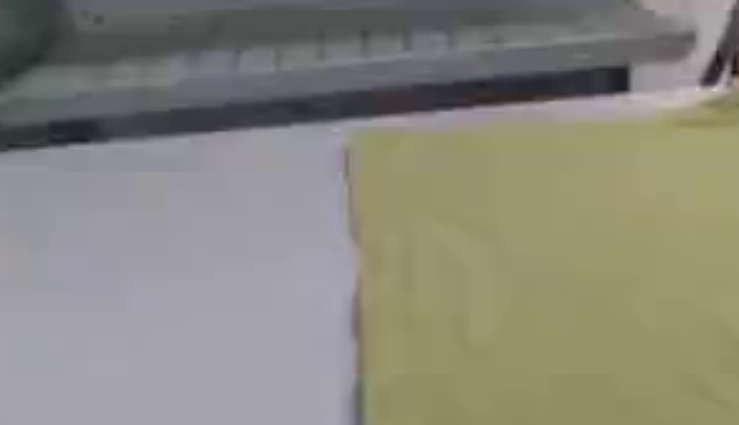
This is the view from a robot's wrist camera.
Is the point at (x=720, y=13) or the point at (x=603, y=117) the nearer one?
The point at (x=603, y=117).
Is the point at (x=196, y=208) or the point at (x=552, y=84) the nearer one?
The point at (x=196, y=208).
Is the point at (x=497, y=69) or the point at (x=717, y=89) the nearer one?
The point at (x=717, y=89).
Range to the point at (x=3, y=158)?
63.6 centimetres.
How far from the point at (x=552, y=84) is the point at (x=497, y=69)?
35.8 centimetres.
